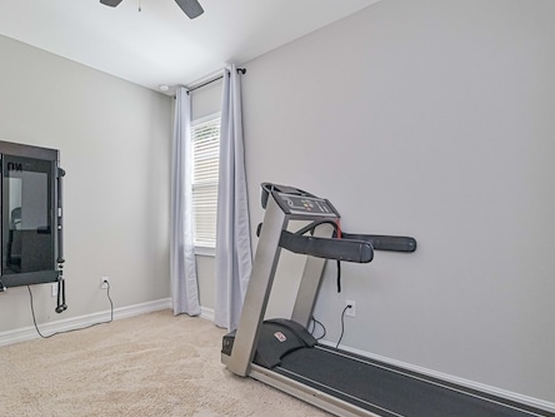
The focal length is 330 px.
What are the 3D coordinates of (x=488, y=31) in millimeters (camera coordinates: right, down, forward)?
(1248, -1058, 2282)

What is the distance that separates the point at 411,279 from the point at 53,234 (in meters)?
3.06

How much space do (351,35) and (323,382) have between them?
2.54 metres

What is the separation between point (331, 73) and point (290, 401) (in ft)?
8.06

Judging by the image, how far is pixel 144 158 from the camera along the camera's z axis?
382 cm

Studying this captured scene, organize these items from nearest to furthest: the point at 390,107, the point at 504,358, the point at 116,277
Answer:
the point at 504,358
the point at 390,107
the point at 116,277

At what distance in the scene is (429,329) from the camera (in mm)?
2330

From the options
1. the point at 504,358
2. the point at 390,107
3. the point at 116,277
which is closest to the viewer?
the point at 504,358

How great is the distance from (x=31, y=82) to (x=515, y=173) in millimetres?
3835

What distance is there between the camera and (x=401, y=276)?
2.45 meters

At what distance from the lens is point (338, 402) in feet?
5.83

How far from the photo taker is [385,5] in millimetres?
2656

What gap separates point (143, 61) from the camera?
10.7ft

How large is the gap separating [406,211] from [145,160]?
2893 mm

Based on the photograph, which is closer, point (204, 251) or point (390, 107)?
point (390, 107)

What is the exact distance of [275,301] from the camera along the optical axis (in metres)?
3.06

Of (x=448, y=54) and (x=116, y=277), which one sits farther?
(x=116, y=277)

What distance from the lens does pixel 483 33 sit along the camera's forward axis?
2297 millimetres

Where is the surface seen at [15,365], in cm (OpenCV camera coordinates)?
(-197, 118, 217)

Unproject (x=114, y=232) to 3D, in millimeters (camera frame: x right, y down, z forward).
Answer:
(-1826, 266, 3458)

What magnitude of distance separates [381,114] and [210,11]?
60.0 inches

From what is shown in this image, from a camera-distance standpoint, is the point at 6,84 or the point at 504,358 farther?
the point at 6,84

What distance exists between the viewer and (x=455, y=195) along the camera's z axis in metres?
2.30
